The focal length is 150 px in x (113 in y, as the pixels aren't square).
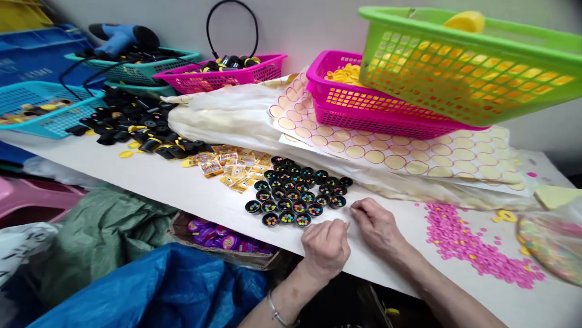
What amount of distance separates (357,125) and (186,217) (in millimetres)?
580

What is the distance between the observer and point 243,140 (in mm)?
396

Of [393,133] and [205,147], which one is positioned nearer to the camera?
[393,133]

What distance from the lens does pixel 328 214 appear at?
33.3 cm

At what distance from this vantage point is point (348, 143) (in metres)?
0.33

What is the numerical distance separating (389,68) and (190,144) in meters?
0.48

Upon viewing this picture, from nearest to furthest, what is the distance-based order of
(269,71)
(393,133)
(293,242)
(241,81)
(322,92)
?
(322,92) < (293,242) < (393,133) < (241,81) < (269,71)

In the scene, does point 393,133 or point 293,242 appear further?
point 393,133

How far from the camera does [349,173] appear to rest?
1.057 feet

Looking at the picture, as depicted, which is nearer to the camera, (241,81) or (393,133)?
(393,133)

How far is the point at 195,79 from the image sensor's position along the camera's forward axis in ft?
1.32

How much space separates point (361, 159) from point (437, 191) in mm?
199

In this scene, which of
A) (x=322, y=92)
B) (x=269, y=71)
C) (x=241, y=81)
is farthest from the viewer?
(x=269, y=71)

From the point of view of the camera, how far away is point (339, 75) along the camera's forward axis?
35.4 cm

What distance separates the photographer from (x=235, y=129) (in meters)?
0.40

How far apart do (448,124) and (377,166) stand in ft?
0.52

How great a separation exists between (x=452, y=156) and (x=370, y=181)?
18.8 centimetres

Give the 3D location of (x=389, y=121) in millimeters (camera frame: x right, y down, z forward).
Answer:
(195, -113, 282)

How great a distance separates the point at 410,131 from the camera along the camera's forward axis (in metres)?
0.30

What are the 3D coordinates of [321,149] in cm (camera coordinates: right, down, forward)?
(6.7, -4.2, 32.4)

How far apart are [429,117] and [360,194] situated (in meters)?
0.25

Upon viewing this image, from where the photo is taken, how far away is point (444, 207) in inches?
12.76

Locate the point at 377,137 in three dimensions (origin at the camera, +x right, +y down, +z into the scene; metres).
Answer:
(0.206, -0.085, 0.342)
